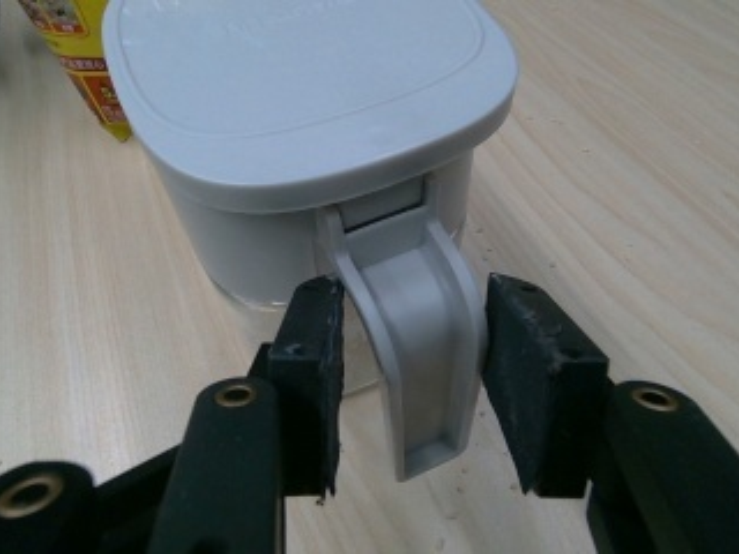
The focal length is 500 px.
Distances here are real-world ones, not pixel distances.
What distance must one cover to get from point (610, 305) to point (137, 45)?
178 millimetres

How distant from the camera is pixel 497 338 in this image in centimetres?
9.2

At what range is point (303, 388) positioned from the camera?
73mm

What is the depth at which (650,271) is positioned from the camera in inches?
8.00

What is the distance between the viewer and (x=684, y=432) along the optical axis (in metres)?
0.062

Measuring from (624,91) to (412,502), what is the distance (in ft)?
0.791

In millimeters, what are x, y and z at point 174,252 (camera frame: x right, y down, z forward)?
(-84, -10, 215)

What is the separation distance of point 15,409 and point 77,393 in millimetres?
22

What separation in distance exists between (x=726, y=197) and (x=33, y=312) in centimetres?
30.1

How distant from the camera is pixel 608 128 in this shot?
0.832 feet

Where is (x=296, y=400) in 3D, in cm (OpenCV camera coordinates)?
(-1.1, 1.8, 7.3)

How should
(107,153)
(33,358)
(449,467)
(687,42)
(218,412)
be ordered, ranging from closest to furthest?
(218,412) < (449,467) < (33,358) < (107,153) < (687,42)

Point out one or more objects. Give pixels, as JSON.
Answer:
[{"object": "white lidded container", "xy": [315, 105]}]

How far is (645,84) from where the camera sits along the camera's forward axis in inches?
10.82

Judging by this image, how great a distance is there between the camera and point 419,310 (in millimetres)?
95

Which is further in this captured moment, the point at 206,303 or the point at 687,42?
the point at 687,42

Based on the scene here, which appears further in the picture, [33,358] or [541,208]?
[541,208]

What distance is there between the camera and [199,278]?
207 millimetres
